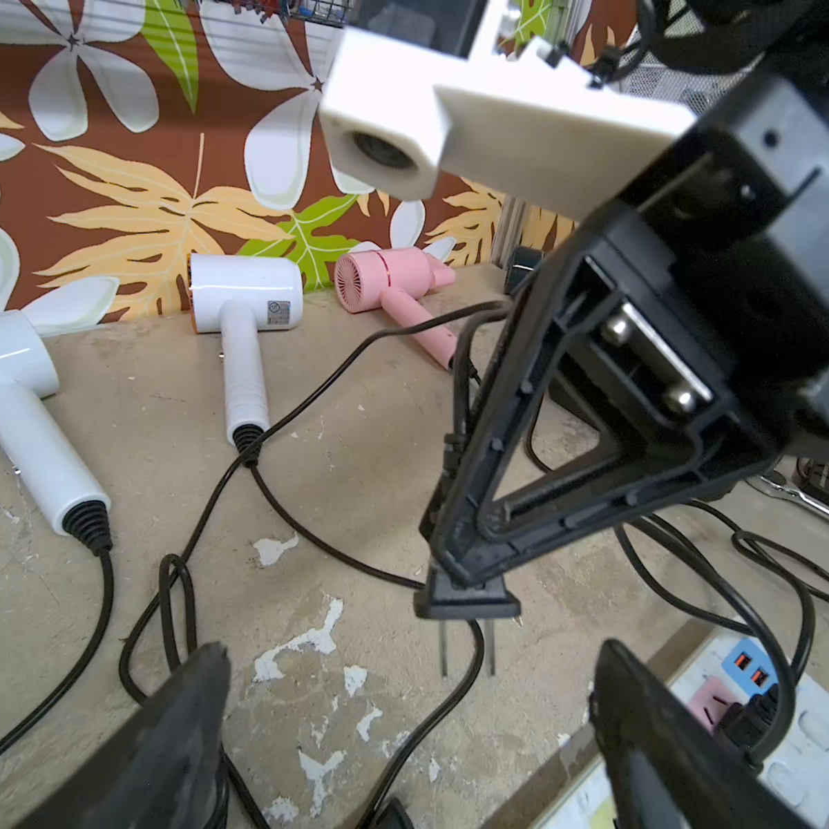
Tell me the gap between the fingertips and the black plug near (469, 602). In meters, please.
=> 0.031
